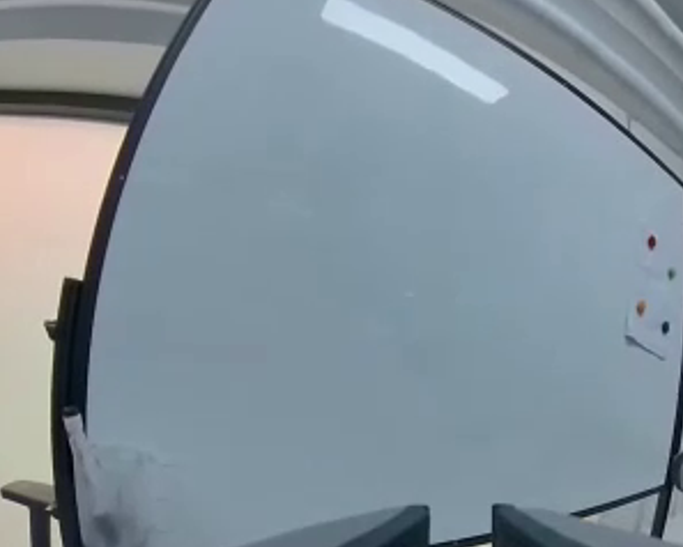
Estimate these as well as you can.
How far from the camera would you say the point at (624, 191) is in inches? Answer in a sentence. Looking through the camera, the point at (624, 191) is about 23.2 inches away.
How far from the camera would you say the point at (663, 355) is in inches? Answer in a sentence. Looking through the camera, the point at (663, 355) is about 22.1 inches away.
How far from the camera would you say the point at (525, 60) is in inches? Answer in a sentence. Looking through the camera, the point at (525, 60) is about 22.4 inches away.
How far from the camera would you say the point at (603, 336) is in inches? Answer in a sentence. Looking through the camera, the point at (603, 336) is about 20.3 inches away.
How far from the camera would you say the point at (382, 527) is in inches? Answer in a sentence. Looking through the camera, the point at (382, 527) is about 3.3 inches away.
